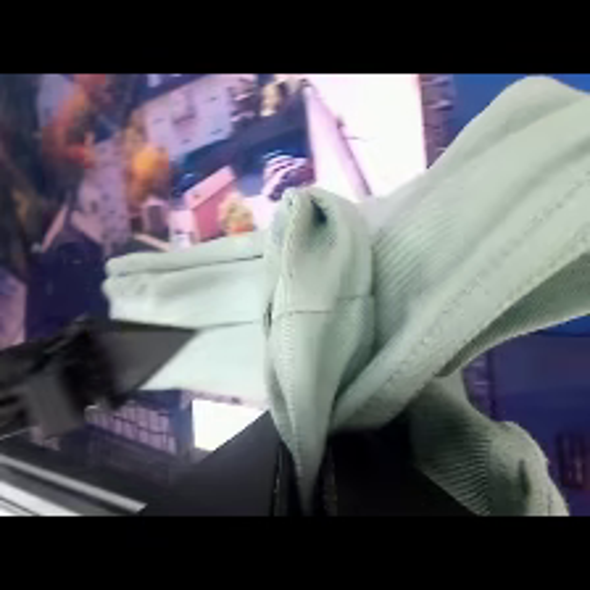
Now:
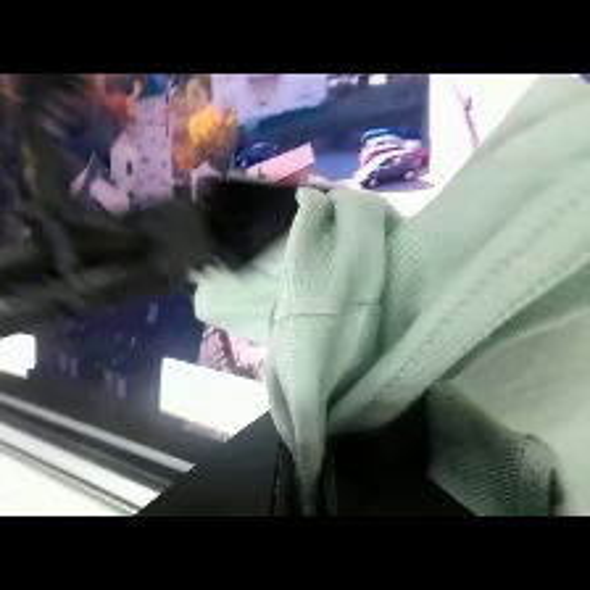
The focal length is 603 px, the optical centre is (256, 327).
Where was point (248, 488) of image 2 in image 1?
on the gripper
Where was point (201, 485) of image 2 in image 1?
on the gripper
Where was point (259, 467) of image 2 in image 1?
on the gripper
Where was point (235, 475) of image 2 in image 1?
on the gripper
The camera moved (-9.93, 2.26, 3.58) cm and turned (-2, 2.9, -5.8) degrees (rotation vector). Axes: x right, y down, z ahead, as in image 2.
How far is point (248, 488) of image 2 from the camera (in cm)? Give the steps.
Same point in image 1: it moves with the camera, so can't triangulate
Estimated depth ≈ 10.8 cm
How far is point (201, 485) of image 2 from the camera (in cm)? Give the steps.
Same point in image 1: it moves with the camera, so can't triangulate
Estimated depth ≈ 11.0 cm
